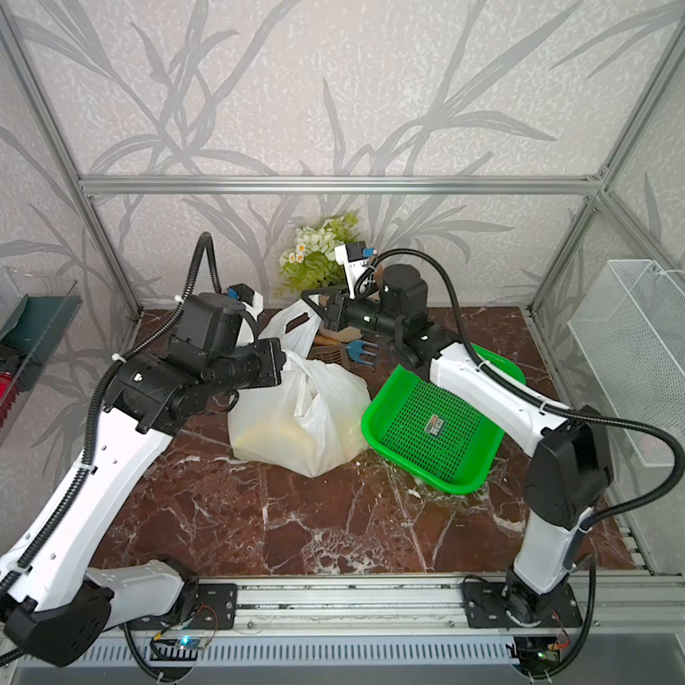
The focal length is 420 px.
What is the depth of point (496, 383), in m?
0.545
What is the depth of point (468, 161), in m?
0.947
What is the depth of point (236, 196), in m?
1.008
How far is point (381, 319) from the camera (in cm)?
67.8
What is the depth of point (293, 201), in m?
1.019
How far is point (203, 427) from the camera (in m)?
0.985
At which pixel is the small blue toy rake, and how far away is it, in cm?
(352, 349), 111.3 cm
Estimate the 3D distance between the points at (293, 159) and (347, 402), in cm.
55.2
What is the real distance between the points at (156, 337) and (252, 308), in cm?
15.4
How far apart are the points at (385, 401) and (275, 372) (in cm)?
43.7
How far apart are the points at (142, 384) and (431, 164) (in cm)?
81.5
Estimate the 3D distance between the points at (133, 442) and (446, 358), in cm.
41.3
